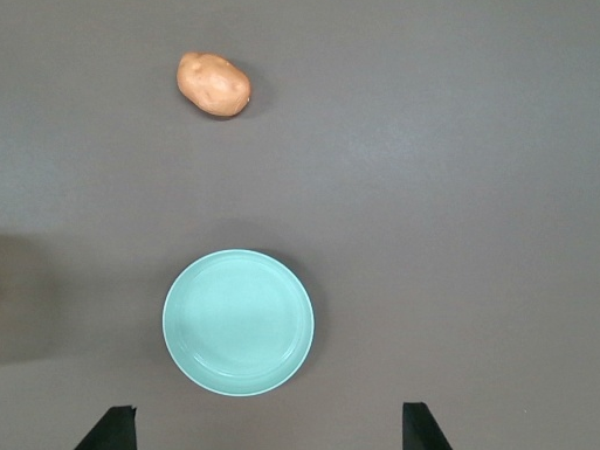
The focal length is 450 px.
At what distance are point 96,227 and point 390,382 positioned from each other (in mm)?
453

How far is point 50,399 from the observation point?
621 mm

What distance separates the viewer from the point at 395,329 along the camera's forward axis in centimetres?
61.0

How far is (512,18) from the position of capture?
1.904 feet

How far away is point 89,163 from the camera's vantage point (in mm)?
598

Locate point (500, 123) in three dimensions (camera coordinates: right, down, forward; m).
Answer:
(0.260, -0.132, 0.590)

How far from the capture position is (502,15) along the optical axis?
58.0 cm

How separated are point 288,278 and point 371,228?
0.13 m

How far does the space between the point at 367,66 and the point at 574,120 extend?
0.28 m

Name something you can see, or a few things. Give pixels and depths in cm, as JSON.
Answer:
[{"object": "plate", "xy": [238, 323], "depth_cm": 60.5}]

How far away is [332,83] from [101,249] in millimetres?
378

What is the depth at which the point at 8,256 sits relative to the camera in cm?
60.8

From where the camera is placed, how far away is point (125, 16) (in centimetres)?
58.5

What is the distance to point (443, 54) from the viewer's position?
23.01 inches

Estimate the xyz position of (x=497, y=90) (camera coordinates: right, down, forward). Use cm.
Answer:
(25.5, -17.4, 58.7)

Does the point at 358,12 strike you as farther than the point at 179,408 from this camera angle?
No
